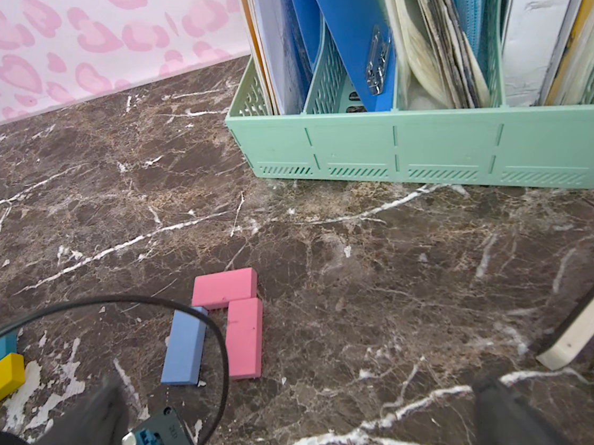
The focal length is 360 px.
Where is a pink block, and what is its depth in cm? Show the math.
Position in the image: (218, 289)
Opposite edges: (192, 295), (257, 284)
Span in the image = √((257 − 192)² + (295 − 284)²) = 66 px
Physical span ≈ 6.6 cm
Depth = focal length × physical span / span in the image = 360 × 6.6 / 66 = 36.0 cm
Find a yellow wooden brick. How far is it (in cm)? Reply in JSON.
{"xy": [2, 379], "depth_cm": 35.4}
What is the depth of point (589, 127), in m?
0.26
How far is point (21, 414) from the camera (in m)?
0.35
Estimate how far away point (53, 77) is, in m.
0.64
